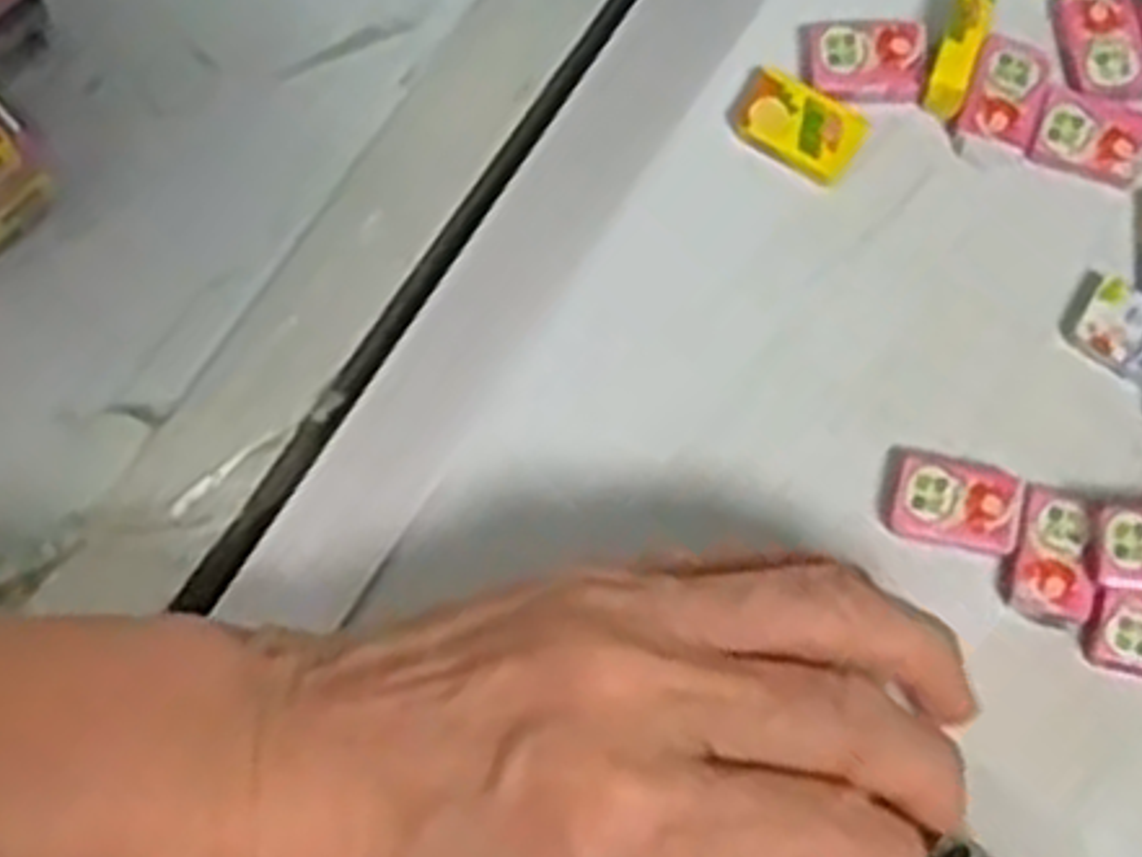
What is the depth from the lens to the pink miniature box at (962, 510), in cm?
36.5
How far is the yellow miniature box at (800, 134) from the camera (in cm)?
38.2
